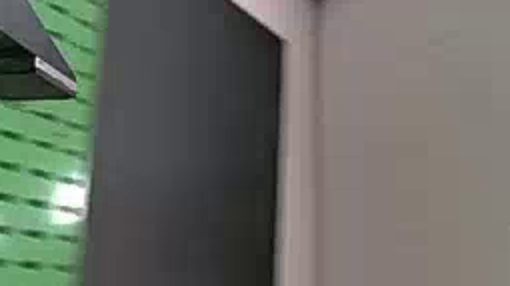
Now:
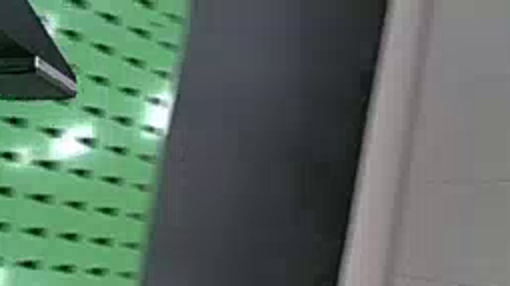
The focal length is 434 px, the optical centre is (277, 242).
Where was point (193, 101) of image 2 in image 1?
[103, 199]
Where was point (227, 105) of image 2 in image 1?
[139, 198]
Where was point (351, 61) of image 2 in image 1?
[254, 140]
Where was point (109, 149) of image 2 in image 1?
[17, 264]
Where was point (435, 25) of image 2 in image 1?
[325, 99]
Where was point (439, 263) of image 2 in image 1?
out of view
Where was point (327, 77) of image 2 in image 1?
[234, 158]
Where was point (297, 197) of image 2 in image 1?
[220, 276]
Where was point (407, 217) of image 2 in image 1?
[328, 276]
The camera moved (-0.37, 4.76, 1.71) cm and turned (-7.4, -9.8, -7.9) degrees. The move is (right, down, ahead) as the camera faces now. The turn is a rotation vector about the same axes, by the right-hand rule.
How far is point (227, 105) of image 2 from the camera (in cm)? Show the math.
Match in image 1: (139, 198)
Lens distortion: small
Without the rotation = (139, 198) rotated by (7.4, 9.8, 7.9) degrees = (226, 130)
Shift in y = 130 - 105 = 25 px
Pixels from centre = 130 - 242 = -112 px
Depth = (focal length * move down - pixels from centre * move ahead) / shift = (434 * 4.76 - (-112) * 1.71) / 25 = (2065.84 - (-191.52)) / 25 = 2257.36 / 25 = 90.3 cm
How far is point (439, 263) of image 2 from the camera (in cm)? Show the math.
Match in image 1: out of view, so can't triangulate
Depth by eye ~ 125.6 cm
